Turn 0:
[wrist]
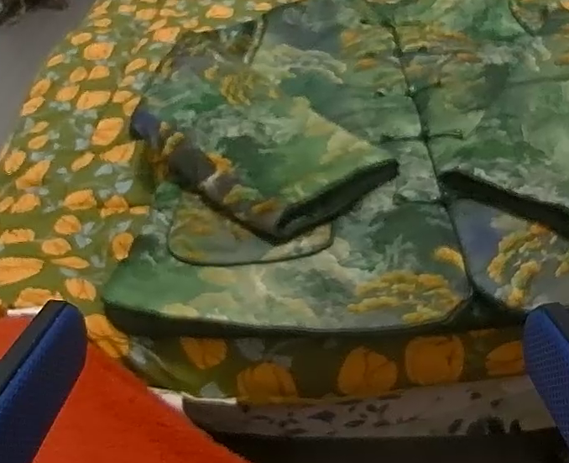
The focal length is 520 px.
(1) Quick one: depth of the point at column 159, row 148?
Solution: 480mm
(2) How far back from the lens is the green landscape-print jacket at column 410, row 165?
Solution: 458mm
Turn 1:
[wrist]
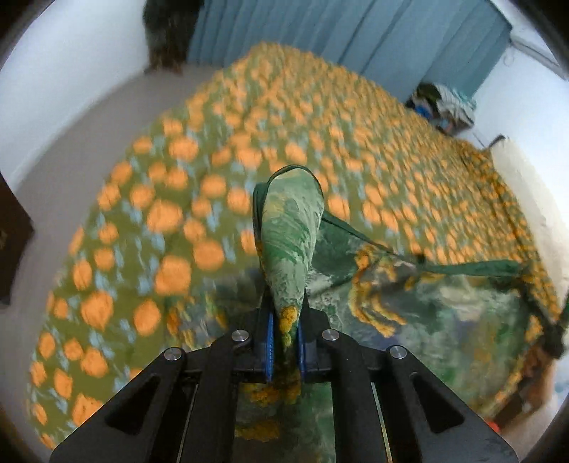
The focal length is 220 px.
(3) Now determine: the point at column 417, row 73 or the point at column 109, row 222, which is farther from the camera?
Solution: the point at column 417, row 73
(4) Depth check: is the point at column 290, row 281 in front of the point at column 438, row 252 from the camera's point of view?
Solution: yes
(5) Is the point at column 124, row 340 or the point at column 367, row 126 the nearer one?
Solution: the point at column 124, row 340
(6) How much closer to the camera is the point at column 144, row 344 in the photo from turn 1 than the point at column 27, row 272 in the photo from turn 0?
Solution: 241mm
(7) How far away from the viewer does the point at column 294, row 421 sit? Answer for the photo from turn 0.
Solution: 437mm
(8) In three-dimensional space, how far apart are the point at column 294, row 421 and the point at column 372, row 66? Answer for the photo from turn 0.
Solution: 418mm
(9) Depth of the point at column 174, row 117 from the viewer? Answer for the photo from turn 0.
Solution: 492mm
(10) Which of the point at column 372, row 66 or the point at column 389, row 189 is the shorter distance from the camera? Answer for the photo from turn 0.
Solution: the point at column 389, row 189
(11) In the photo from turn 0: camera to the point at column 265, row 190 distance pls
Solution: 422mm
